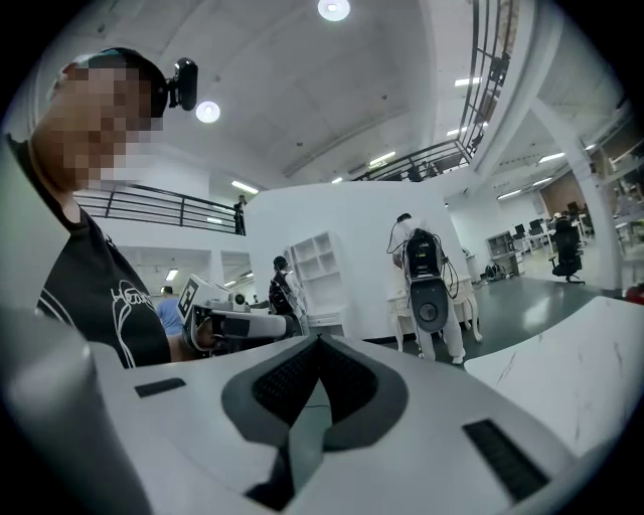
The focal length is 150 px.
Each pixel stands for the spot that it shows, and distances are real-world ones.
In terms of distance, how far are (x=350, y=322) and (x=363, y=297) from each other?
0.441 metres

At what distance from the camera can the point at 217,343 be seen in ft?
0.545

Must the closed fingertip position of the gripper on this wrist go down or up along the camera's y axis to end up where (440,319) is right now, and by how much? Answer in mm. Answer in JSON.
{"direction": "down", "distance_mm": 437}

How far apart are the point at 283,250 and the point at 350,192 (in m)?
1.586

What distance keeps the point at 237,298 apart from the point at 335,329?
7.048ft

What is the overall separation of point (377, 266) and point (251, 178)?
4.871m

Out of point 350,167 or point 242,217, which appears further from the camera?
point 350,167

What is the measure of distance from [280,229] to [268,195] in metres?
0.952

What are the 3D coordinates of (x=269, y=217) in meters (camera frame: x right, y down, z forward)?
(-1.087, -0.928, 3.081)

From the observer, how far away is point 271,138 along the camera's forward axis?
13.023ft

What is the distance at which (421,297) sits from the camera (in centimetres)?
113.2

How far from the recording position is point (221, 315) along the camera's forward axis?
167 mm

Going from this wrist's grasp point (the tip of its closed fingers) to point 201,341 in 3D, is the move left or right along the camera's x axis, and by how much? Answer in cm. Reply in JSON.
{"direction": "left", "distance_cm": 14.6}

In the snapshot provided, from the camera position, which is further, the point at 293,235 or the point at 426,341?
the point at 293,235

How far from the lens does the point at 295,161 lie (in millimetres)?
5182

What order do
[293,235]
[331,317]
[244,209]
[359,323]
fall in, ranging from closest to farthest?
1. [331,317]
2. [359,323]
3. [293,235]
4. [244,209]

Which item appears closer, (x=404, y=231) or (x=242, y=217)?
(x=404, y=231)

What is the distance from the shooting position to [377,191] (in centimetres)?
212.0

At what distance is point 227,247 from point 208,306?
3.581 meters

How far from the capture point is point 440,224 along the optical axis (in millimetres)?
1710

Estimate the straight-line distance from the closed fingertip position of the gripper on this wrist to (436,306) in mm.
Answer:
1423

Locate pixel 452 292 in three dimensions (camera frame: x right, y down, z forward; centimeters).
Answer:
(141.0, 33.1, 130.8)

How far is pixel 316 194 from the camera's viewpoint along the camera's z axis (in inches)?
102.07

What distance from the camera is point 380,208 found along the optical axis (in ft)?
6.929

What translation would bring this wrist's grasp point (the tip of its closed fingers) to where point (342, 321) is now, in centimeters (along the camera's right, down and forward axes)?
(28.7, 70.0, 171.1)

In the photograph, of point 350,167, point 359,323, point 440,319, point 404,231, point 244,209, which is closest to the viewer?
point 440,319

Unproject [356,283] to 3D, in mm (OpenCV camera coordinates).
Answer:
(557, 335, 2270)
